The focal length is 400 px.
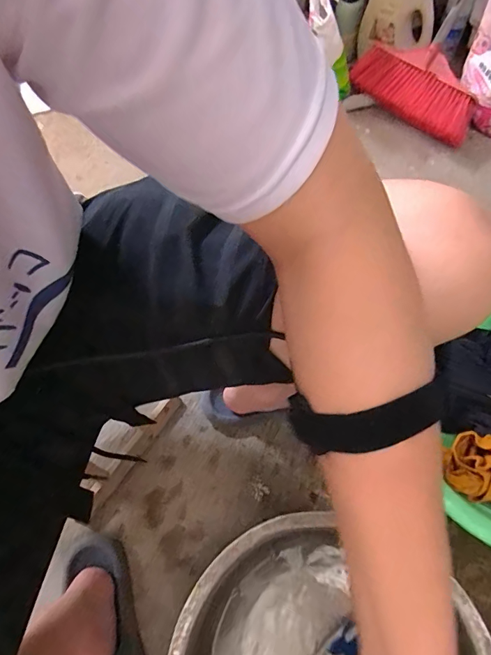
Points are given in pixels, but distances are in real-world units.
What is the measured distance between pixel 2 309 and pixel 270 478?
0.53 meters

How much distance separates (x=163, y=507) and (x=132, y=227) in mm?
493

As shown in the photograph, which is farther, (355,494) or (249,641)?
(249,641)

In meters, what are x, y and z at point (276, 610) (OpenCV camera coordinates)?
(0.044, 0.397, 0.562)

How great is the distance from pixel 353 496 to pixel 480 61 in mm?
1018

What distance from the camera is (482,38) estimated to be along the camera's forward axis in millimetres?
831

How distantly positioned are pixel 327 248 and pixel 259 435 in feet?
1.81

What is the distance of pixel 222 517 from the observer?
639 mm

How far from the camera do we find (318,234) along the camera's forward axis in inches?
7.05

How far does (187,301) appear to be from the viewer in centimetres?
31.2

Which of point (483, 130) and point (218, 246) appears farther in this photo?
point (483, 130)

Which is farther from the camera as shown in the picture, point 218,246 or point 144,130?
point 218,246

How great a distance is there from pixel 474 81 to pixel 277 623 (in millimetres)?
1107

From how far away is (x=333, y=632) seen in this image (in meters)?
0.54

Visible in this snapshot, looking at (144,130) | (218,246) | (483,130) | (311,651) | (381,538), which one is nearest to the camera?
(144,130)

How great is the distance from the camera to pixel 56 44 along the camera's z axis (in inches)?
4.94

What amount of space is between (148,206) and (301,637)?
1.927 ft

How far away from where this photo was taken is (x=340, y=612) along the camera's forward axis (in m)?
0.55

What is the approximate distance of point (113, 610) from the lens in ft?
1.87

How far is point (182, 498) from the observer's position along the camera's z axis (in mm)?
654

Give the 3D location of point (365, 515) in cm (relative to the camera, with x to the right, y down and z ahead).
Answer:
(6.2, 9.7, 20.6)

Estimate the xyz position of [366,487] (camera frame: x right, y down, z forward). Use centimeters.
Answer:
(6.2, 8.2, 20.4)

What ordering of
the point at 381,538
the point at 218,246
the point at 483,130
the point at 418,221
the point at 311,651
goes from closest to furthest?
the point at 381,538
the point at 418,221
the point at 218,246
the point at 311,651
the point at 483,130
